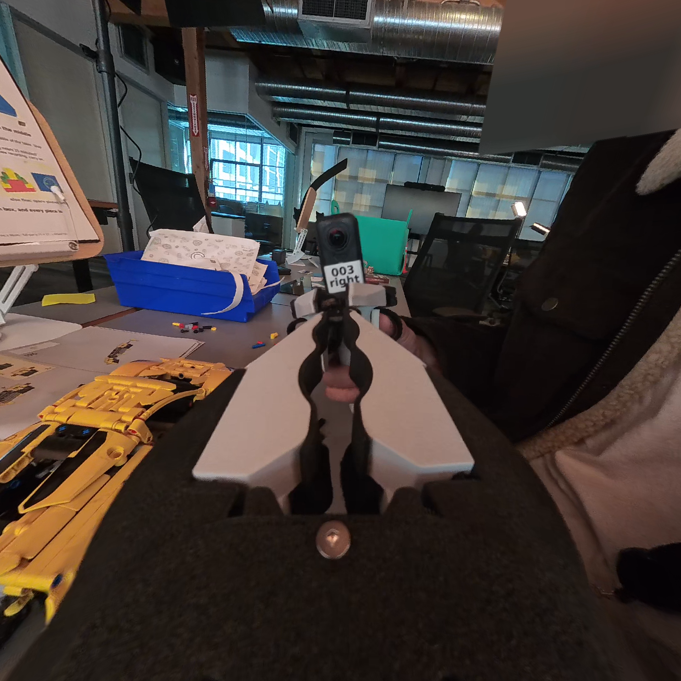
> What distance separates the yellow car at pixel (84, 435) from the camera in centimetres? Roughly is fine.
19
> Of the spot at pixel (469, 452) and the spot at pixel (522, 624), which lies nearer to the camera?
spot at pixel (522, 624)
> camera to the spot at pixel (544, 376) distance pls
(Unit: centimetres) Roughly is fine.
28
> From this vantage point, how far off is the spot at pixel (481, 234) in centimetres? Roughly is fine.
120
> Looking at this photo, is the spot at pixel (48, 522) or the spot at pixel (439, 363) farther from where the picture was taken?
spot at pixel (439, 363)
